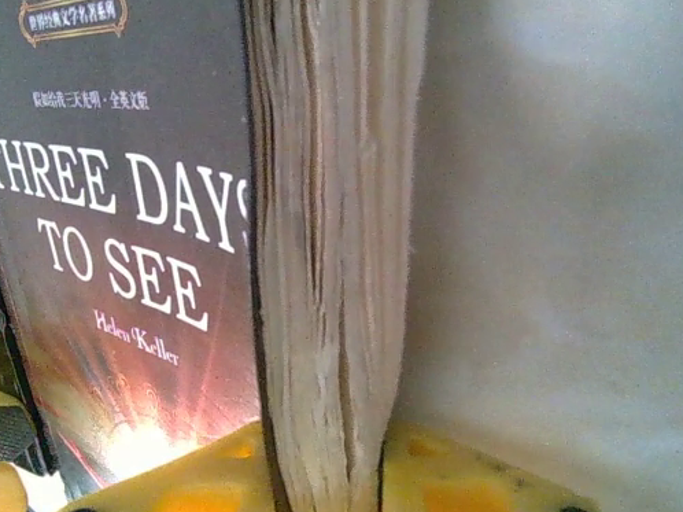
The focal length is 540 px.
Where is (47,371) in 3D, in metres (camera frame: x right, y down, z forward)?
(-0.088, 0.034, 0.159)

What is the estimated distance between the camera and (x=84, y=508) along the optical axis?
64 mm

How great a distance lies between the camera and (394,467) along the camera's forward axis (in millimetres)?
74

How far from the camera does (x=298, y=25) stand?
0.184ft

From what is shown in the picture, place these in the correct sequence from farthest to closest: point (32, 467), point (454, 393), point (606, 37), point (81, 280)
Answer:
point (32, 467) > point (81, 280) > point (454, 393) > point (606, 37)

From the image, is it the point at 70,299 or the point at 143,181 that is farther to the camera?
the point at 70,299

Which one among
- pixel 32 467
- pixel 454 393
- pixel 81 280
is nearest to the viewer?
pixel 454 393

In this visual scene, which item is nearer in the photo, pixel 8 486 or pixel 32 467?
pixel 8 486

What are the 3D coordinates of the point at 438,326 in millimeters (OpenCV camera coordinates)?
(15, 11, 84)

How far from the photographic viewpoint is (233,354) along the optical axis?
0.10 m

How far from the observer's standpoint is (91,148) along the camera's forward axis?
0.11m

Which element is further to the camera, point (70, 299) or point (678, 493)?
point (70, 299)

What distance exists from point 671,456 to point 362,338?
0.141 feet

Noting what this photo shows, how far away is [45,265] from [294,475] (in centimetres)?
9.6

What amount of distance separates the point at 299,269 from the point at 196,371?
5.5 centimetres

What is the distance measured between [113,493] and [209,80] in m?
0.06

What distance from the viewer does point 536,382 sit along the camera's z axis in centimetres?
7.8

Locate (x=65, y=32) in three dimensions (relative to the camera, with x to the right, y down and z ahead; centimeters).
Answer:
(-5.2, -4.2, 9.9)

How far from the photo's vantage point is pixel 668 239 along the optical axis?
6.2 cm

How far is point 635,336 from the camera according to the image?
0.07 meters

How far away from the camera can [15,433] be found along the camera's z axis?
0.17 meters
